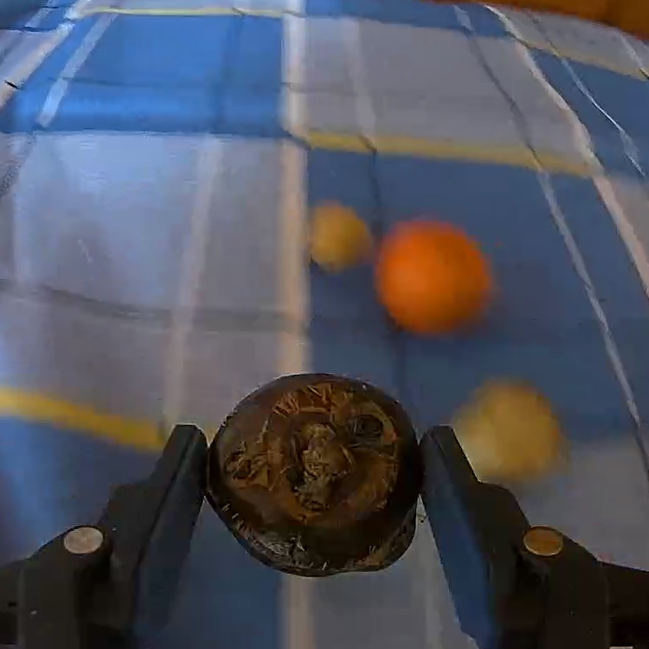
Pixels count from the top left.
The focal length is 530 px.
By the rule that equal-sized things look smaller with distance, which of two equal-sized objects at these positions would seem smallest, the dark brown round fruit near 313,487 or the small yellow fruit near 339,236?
the small yellow fruit
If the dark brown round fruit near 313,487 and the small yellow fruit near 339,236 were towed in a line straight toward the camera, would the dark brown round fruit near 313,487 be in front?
yes
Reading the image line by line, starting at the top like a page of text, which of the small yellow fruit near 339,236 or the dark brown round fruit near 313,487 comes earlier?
the small yellow fruit
